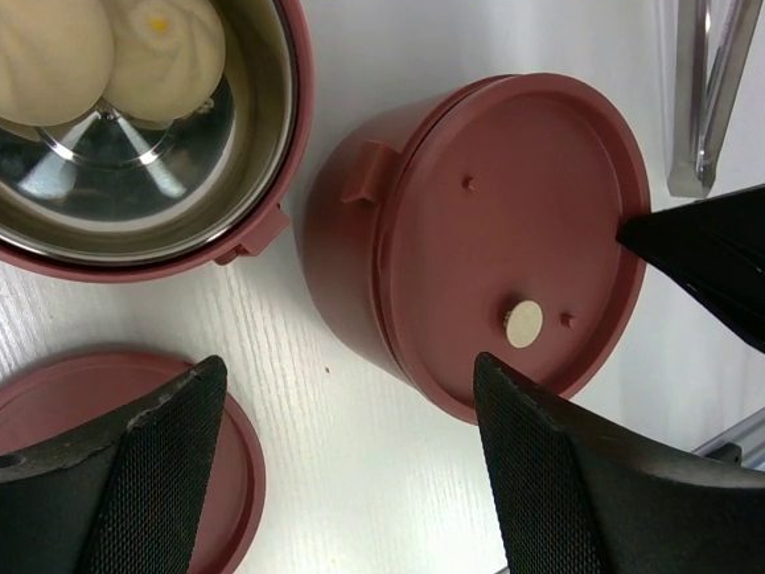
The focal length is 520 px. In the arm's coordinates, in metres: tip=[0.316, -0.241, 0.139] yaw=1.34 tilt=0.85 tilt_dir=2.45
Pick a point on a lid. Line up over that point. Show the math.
Lid: pixel (502, 262)
Spot straight below the gripper: (231, 306)
Offset right in the image ≈ 0.093 m
Offset up in the image ≈ 0.026 m
Image right, in the arm's axes = (cos(yaw), sin(yaw)) = (cos(1.34), sin(1.34)) = (0.229, 0.973)
Image up, in the arm's axes = (-sin(yaw), cos(yaw)) = (-0.973, 0.229)
Move = offset right × image right + offset up × image up = 0.093 × (0.229, 0.973) + 0.026 × (-0.973, 0.229) = (-0.004, 0.096) m
Target = tip + move = (0.316, -0.241) + (-0.004, 0.096) = (0.312, -0.145) m
Length of the move = √((-0.004)² + 0.096²) = 0.096 m
Lined up already (within 0.02 m)? 0.096 ≥ 0.02, so no
